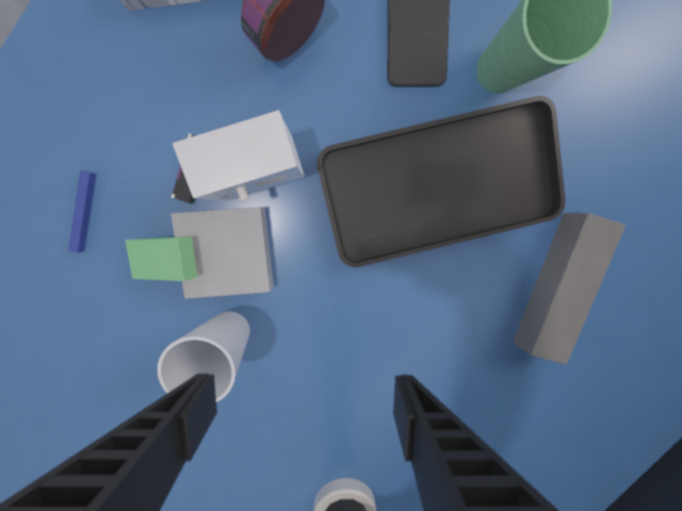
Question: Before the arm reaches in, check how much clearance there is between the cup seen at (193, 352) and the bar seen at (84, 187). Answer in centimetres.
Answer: roughly 17.1 centimetres

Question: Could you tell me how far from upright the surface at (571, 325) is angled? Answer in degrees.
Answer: roughly 90°

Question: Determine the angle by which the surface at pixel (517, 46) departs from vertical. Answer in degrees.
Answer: roughly 7°

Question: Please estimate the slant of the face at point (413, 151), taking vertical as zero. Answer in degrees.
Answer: roughly 90°

